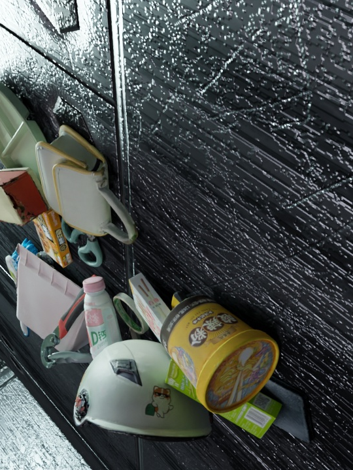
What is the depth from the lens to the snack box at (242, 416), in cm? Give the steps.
Edge pixels: (169, 363), (274, 421)
Physical size across the view ≈ 16.8 cm
Size in pixels = √((274 - 169)² + (421 - 363)²) = 120 px
Focal length ≈ 600 px
Distance from the camera = focal length · physical size / size in pixels = 600 · 16.8 / 120 = 84.0 cm
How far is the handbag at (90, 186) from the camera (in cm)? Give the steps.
Edge pixels: (66, 125), (118, 240)
Physical size across the view ≈ 18.9 cm
Size in pixels = √((118 - 66)² + (240 - 125)²) = 126 px
Distance from the camera = focal length · physical size / size in pixels = 600 · 18.9 / 126 = 90.0 cm
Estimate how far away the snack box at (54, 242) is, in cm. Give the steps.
Edge pixels: (44, 212), (64, 267)
Physical size across the view ≈ 11.7 cm
Size in pixels = √((64 - 44)² + (267 - 212)²) = 59 px
Distance from the camera = focal length · physical size / size in pixels = 600 · 11.7 / 59 = 119.0 cm
